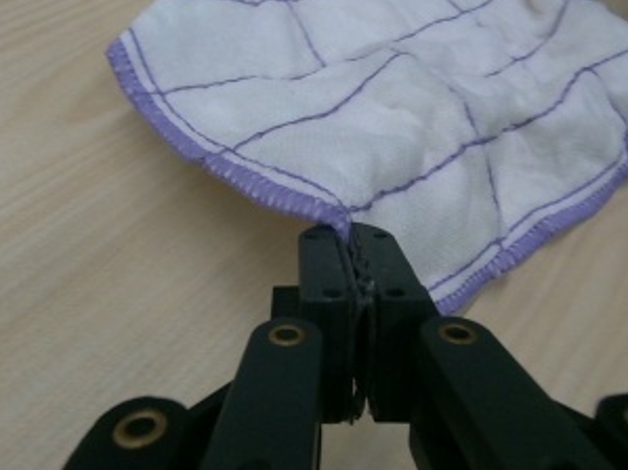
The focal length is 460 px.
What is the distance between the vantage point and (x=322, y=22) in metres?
0.203

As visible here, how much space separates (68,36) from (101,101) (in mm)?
43

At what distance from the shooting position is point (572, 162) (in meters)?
0.183

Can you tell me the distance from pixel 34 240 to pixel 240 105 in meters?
0.082

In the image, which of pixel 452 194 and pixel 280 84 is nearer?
pixel 452 194

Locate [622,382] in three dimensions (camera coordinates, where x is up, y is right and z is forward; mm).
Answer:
(-46, 95, 142)

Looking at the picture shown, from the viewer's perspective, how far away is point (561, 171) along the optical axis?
0.181 metres

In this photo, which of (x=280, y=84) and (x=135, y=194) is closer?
(x=135, y=194)

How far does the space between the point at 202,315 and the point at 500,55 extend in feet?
0.580

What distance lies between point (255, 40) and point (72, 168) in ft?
0.290

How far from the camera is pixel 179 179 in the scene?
159 millimetres

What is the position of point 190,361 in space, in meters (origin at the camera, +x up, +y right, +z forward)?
(-0.035, -0.035, 0.127)

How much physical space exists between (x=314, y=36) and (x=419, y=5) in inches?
2.44

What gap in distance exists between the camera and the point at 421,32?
0.697 feet

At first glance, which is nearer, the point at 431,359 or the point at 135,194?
the point at 431,359

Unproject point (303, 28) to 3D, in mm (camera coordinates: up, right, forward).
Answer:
(91, -5, 199)

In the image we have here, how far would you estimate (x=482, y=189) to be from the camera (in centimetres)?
16.6

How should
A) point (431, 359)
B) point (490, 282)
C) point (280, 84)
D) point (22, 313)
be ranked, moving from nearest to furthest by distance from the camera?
point (431, 359) → point (22, 313) → point (490, 282) → point (280, 84)

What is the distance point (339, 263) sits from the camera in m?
0.093

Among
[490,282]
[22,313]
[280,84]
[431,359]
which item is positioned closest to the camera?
[431,359]

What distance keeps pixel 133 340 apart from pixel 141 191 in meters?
0.052

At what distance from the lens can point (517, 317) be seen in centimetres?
14.9

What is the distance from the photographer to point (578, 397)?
0.450ft
